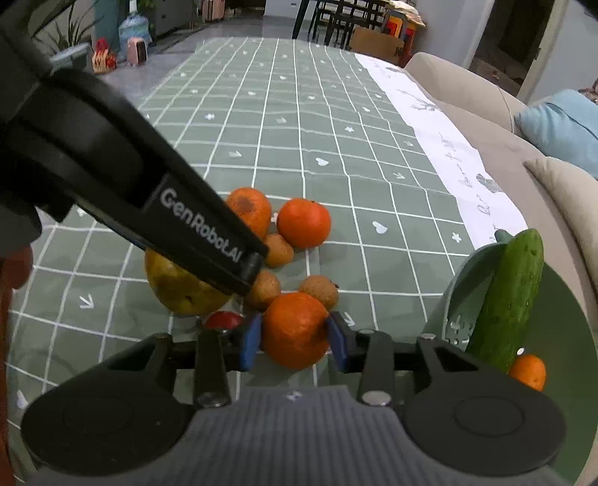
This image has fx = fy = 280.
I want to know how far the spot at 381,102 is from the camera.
~18.7 in
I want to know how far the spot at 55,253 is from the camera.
~7.3 in
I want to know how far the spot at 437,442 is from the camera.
~1.6 in
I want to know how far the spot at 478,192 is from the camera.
~13.7 in
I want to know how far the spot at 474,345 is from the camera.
~5.9 in
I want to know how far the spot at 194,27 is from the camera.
~101.2 in
